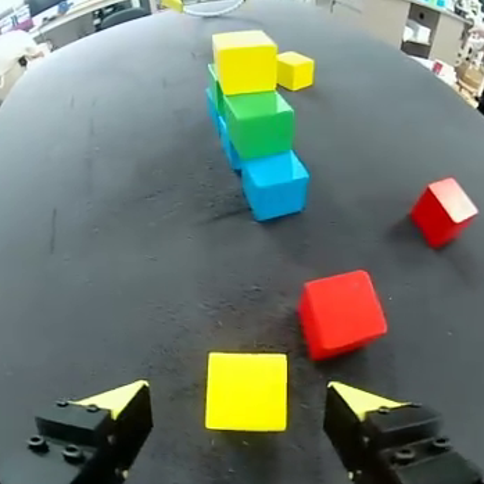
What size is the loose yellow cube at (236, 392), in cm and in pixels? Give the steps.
True size ≈ 3.1 cm
Opposite edges: (205, 392), (286, 392)
Size in the image = 286 - 205 = 81 px
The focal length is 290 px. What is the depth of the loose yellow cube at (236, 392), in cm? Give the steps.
Distance from the camera = focal length × true size / size in the image = 290 × 3.1 / 81 = 11.1 cm
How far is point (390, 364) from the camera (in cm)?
13.2
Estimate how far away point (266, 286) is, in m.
0.155
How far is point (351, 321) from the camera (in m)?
0.114
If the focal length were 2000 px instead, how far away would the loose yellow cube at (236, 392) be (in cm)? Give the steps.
Distance from the camera = focal length × true size / size in the image = 2000 × 3.1 / 81 = 76.5 cm
